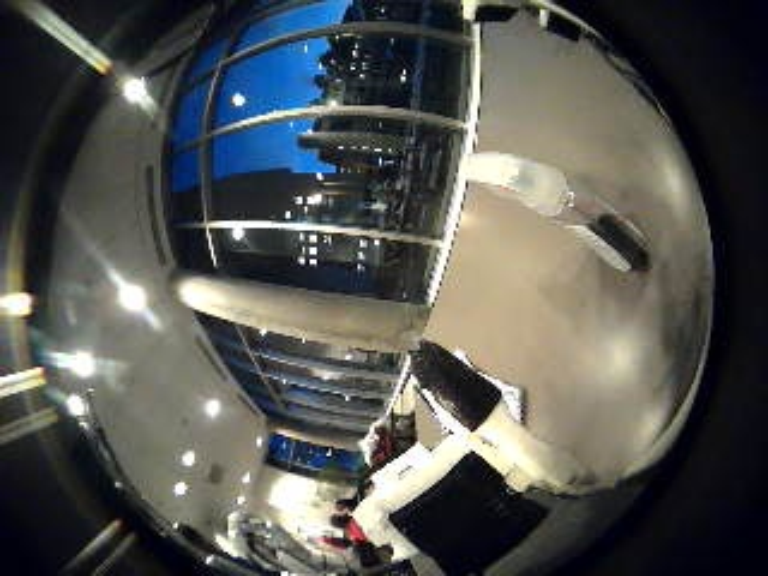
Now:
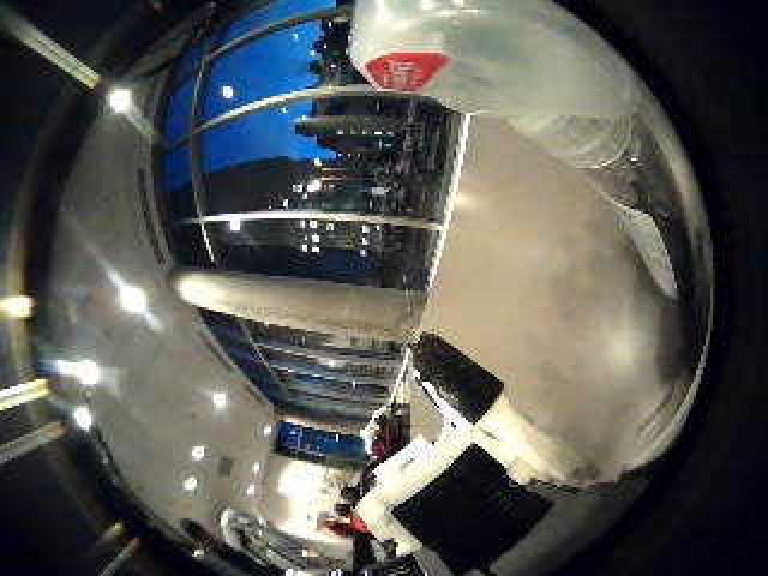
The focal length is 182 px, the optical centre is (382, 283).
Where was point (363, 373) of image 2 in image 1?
[359, 386]
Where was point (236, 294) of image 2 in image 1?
[237, 299]
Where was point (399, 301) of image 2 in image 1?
[400, 312]
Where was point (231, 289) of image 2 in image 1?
[233, 294]
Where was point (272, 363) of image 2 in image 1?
[267, 373]
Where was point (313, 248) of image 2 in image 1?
[311, 261]
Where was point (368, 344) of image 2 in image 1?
[365, 358]
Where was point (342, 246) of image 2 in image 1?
[341, 259]
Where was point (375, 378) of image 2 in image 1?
[371, 391]
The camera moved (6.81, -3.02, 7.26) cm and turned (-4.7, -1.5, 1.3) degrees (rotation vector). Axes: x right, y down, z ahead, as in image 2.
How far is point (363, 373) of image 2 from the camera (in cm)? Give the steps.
Match in image 1: (359, 386)
Lens distortion: too large to triangulate
Depth ≈ 403.6 cm
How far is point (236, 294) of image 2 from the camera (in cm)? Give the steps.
Match in image 1: (237, 299)
Lens distortion: too large to triangulate
Depth ≈ 181.6 cm
